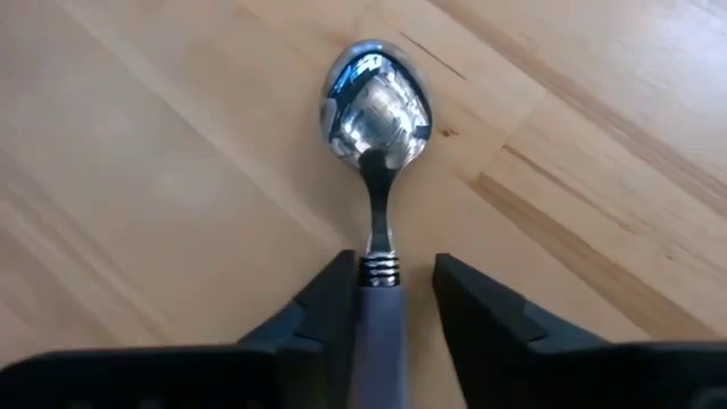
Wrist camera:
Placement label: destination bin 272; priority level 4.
Quick one: lateral offset from the jaws to the lavender-handled spoon at pixel 375,114? Tell me briefly.
9 mm to the left or so.
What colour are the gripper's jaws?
The gripper's jaws are black.
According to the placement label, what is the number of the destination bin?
The destination bin is number 272.
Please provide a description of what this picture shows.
A spoon with a shiny metal bowl and a greyish-purple handle lies on a light wooden surface between the two black jaws of a gripper.
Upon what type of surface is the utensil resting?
On a wooden surface.
